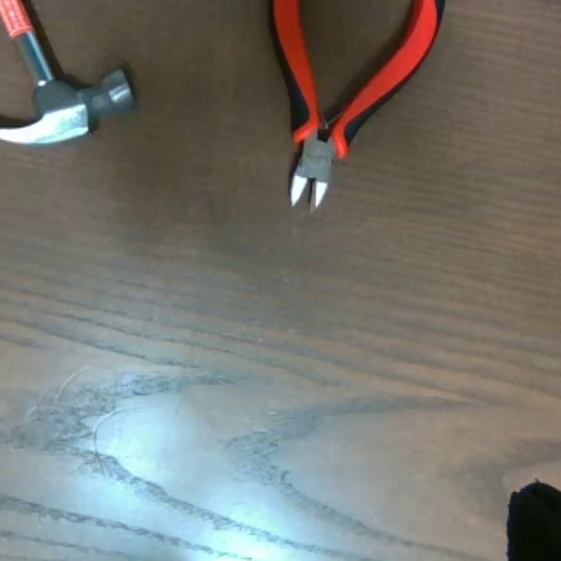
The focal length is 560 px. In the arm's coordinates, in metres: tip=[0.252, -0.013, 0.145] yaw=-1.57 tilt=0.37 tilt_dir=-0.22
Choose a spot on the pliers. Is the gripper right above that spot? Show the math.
Pliers: pixel (320, 137)
Where the gripper would land: (210, 352)
Error right in the image ≈ 0.045 m
Error up in the image ≈ 0.093 m
Image right, in the arm's axes = (cos(yaw), sin(yaw)) = (cos(-1.57), sin(-1.57)) = (0.001, -1.000)
Image up, in the arm's axes = (-sin(yaw), cos(yaw)) = (1.000, 0.001)
Move = error right × image right + error up × image up = 0.045 × (0.001, -1.000) + 0.093 × (1.000, 0.001) = (0.093, -0.045) m
New position = tip + move = (0.252, -0.013) + (0.093, -0.045) = (0.345, -0.058) m
Distance to move = √(0.093² + (-0.045)²) = 0.103 m
Lined up (within 0.02 m)? 0.103 ≥ 0.02, so no
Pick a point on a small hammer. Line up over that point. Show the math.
Small hammer: pixel (68, 104)
Where the gripper would land: (210, 352)
Error right in the image ≈ -0.057 m
Error up in the image ≈ 0.102 m
Image right, in the arm's axes = (cos(yaw), sin(yaw)) = (cos(-1.57), sin(-1.57)) = (0.001, -1.000)
Image up, in the arm's axes = (-sin(yaw), cos(yaw)) = (1.000, 0.001)
Move = error right × image right + error up × image up = -0.057 × (0.001, -1.000) + 0.102 × (1.000, 0.001) = (0.102, 0.057) m
New position = tip + move = (0.252, -0.013) + (0.102, 0.057) = (0.354, 0.044) m
Distance to move = √(0.102² + 0.057²) = 0.117 m
Already lined up (within 0.02 m)? 0.117 ≥ 0.02, so no
